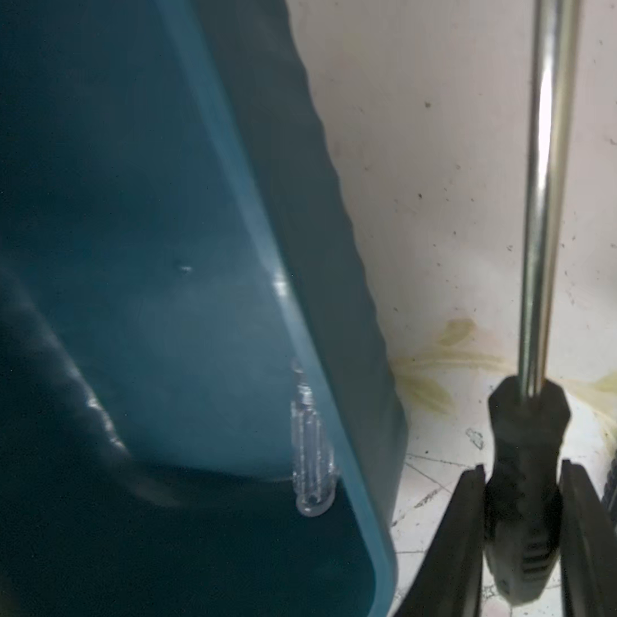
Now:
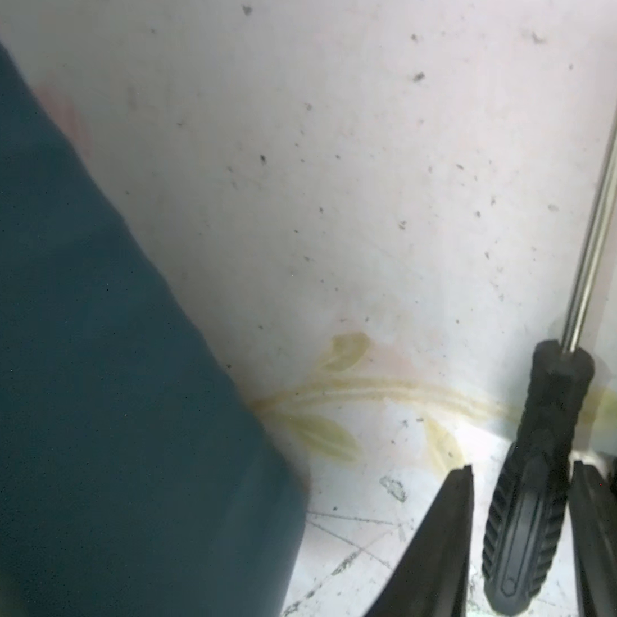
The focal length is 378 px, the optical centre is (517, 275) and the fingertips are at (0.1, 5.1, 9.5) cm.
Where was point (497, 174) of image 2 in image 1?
[578, 221]
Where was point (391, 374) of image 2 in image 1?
[486, 350]
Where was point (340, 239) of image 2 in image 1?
[464, 253]
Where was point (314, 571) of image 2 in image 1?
[403, 503]
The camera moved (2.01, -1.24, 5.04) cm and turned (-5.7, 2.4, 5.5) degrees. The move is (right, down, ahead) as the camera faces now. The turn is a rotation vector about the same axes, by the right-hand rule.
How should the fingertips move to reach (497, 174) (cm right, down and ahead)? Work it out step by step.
Match in image 1: (578, 221)
Lens distortion: small
Without the rotation = (578, 221) rotated by (5.7, -2.4, -5.5) degrees = (556, 177)
Parallax in x = 556 - 497 = 59 px
Pixels from centre = 556 - 517 = 39 px
Depth = (focal length * move right - pixels from centre * move ahead) / parallax = (378 * 2.01 - 39 * 5.04) / 59 = (759.78 - 196.56) / 59 = 563.22 / 59 = 9.5 cm
Right of the camera = (x - centre x) * depth / focal length = (497 - 517) * 9.5 / 378 = -0.5 cm
Down from the camera = (y - centre y) * depth / focal length = (174 - 275) * 9.5 / 378 = -2.5 cm
Offset = (right, down, depth) - fingertips = (-0.5, -2.5, 9.5) - (0.1, 5.1, 9.5) = (-0.6, -7.6, 0.0) cm
If I closed now, would that point be between the fingertips? no
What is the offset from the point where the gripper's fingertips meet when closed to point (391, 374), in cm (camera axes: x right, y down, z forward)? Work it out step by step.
Match in image 1: (486, 350)
Lens distortion: small
Without the rotation = (486, 350) rotated by (5.7, -2.4, -5.5) degrees = (476, 315)
Parallax in x = 476 - 391 = 85 px
Pixels from centre = 476 - 517 = -41 px
Depth = (focal length * move right - pixels from centre * move ahead) / parallax = (378 * 2.01 - (-41) * 5.04) / 85 = (759.78 - (-206.64)) / 85 = 966.42 / 85 = 11.4 cm
Right of the camera: about -3.8 cm
Down from the camera: about 2.8 cm
Offset = (right, down, depth) - fingertips = (-3.8, 2.8, 11.4) - (0.1, 5.1, 9.5) = (-3.9, -2.3, 1.9) cm
If I closed now, would that point be between the fingertips? no
